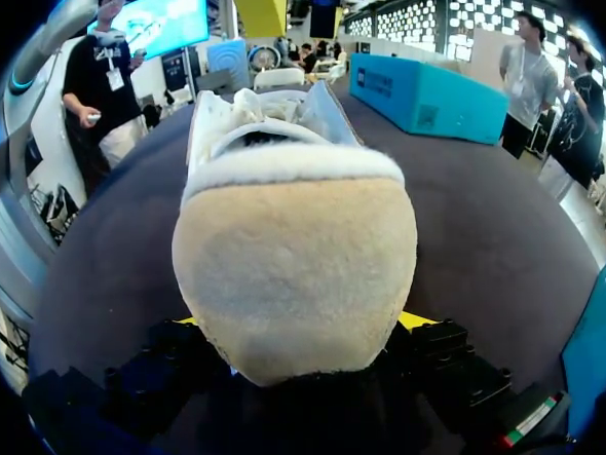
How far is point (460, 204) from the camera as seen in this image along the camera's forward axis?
198 millimetres

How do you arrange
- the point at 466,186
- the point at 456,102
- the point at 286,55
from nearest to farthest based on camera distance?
1. the point at 466,186
2. the point at 456,102
3. the point at 286,55

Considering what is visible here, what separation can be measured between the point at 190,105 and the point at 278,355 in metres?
0.949

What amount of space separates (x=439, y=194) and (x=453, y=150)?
6.78 inches

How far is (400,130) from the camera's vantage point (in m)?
0.345

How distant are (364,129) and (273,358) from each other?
374 millimetres

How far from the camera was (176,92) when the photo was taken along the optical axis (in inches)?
116.85

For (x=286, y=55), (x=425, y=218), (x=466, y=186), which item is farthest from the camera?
(x=286, y=55)

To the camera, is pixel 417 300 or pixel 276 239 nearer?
pixel 276 239

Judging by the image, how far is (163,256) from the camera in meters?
0.169

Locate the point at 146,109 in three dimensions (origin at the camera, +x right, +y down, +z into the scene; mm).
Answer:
(-2356, -1776, 2238)

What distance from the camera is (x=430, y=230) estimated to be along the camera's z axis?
6.86 inches

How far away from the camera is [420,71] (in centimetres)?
24.4

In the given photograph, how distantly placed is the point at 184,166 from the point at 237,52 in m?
2.977

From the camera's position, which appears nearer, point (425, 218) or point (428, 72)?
point (425, 218)

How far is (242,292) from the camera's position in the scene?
0.054 meters

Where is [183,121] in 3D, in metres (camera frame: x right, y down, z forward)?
(-0.349, -0.308, 0.504)

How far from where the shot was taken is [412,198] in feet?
0.679

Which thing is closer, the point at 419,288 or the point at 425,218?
the point at 419,288

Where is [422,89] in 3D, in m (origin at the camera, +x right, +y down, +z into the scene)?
(0.199, -0.234, 0.269)

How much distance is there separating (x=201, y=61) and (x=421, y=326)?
507.1 cm

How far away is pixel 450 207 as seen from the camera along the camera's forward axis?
194 mm

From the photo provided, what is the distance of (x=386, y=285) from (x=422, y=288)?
10.5 cm
